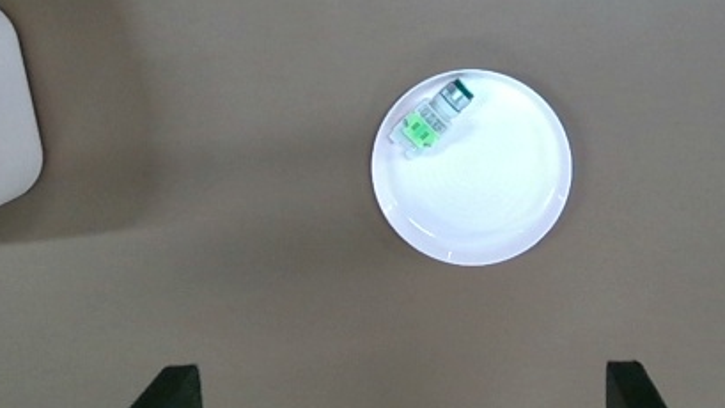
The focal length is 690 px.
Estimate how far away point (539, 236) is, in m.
0.639
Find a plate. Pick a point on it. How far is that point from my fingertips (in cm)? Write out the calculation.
Where the fingertips would meet: pixel (403, 377), depth ≈ 16.4 cm
Plate: pixel (483, 196), depth ≈ 65.1 cm
Ahead = object depth - fingertip depth = 65.1 - 16.4 = 48.7 cm
Right of the fingertips ≈ 4.3 cm
Down from the fingertips ≈ 0.5 cm
Straight-line distance = √(ahead² + right² + down²) = √(48.7² + 4.3² + 0.5²) = 48.9 cm
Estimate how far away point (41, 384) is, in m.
0.714
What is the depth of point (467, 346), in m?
0.680
